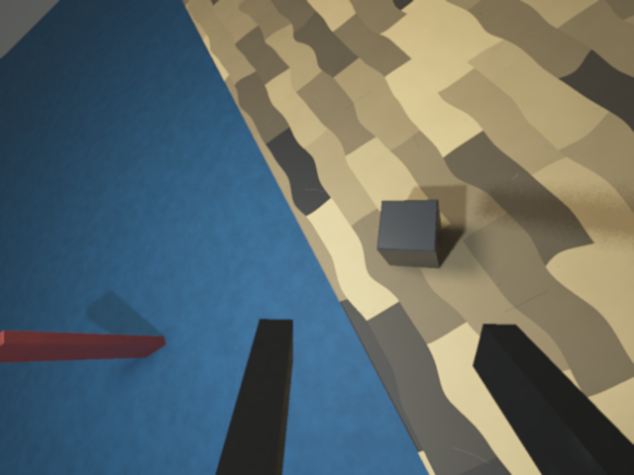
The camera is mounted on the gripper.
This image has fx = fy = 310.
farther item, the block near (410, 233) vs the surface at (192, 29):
the surface at (192, 29)
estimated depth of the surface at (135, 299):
143.3 cm
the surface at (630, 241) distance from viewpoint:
27.8 cm
